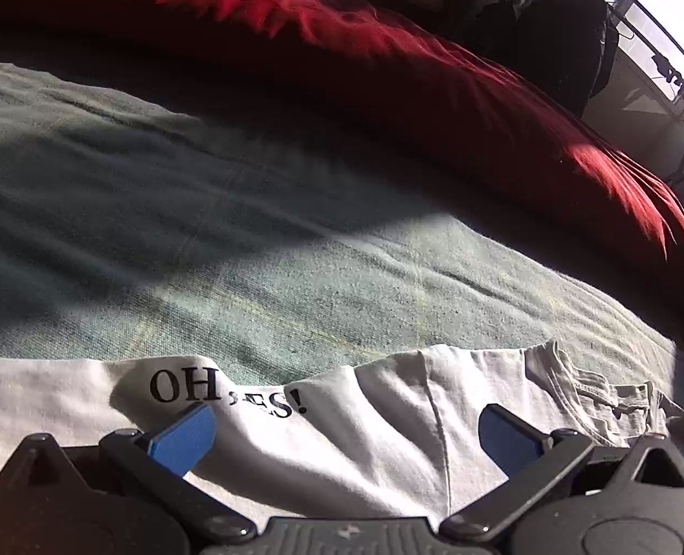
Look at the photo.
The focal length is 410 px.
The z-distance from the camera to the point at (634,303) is 19.5in.
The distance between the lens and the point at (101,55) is 14.2in.
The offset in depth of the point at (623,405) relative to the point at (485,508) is 9.1in.
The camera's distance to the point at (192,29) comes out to 14.2in.
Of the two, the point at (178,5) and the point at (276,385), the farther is the point at (178,5).
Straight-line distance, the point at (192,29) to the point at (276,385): 15.3in.
